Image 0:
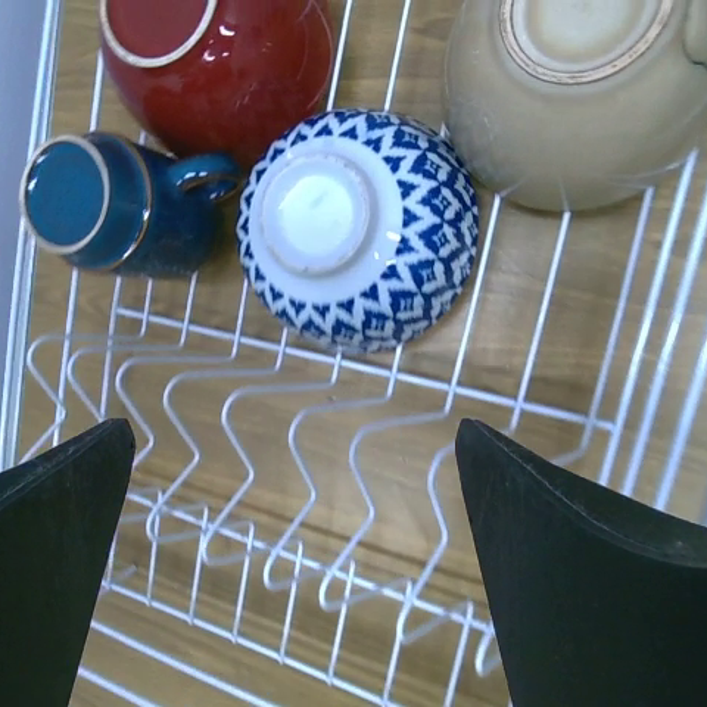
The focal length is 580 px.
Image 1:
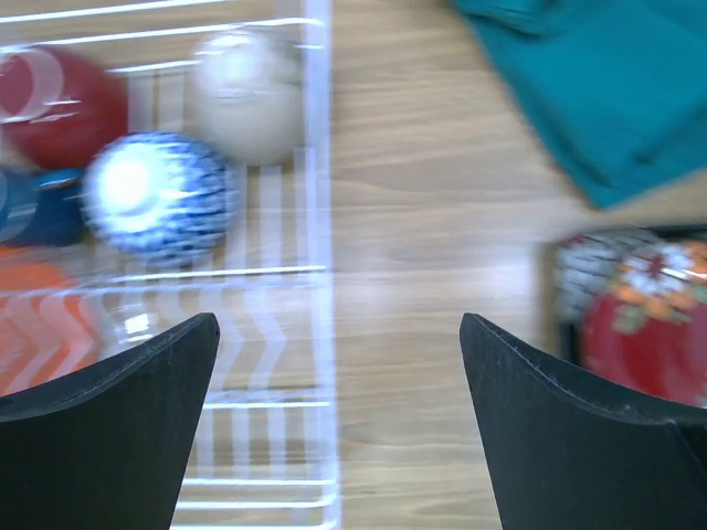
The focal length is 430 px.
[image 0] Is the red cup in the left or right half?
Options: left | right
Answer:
left
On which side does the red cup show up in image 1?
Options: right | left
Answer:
left
